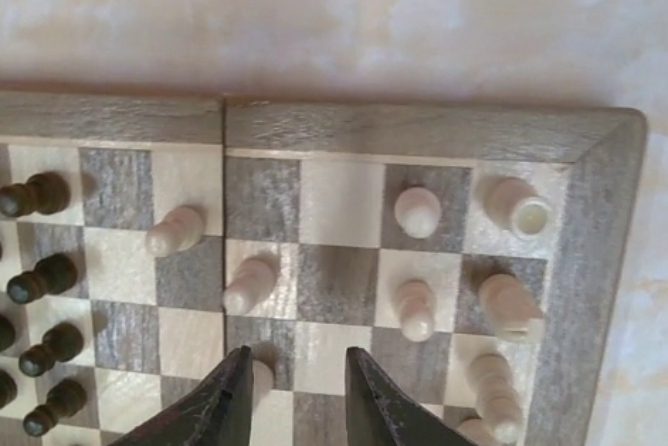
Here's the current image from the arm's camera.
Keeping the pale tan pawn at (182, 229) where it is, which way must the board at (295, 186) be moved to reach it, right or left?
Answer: Left
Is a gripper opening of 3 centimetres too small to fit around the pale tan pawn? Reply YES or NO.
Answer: NO
